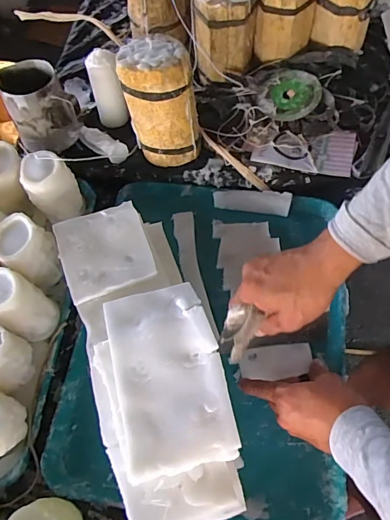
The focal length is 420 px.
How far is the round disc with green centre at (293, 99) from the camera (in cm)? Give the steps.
Opposite edges: (257, 95), (322, 95)
True size ≈ 10.2 cm
Apparent size = 322 - 257 = 65 px
Distance from the camera = focal length * true size / apparent size = 420 * 10.2 / 65 = 65.9 cm
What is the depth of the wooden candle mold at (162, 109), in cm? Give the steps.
Opposite edges: (149, 35), (177, 166)
True size ≈ 18.9 cm
Apparent size = sqrt((177 - 149)^2 + (166 - 35)^2) = 134 px
Distance from the camera = focal length * true size / apparent size = 420 * 18.9 / 134 = 59.2 cm
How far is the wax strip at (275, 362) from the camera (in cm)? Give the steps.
Opposite edges: (239, 367), (312, 358)
True size ≈ 9.3 cm
Apparent size = sqrt((312 - 239)^2 + (367 - 358)^2) = 74 px
Distance from the camera = focal length * true size / apparent size = 420 * 9.3 / 74 = 52.8 cm
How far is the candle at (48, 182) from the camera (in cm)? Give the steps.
Opposite edges: (33, 152), (69, 219)
True size ≈ 11.1 cm
Apparent size = sqrt((69 - 33)^2 + (219 - 152)^2) = 76 px
Distance from the camera = focal length * true size / apparent size = 420 * 11.1 / 76 = 61.3 cm
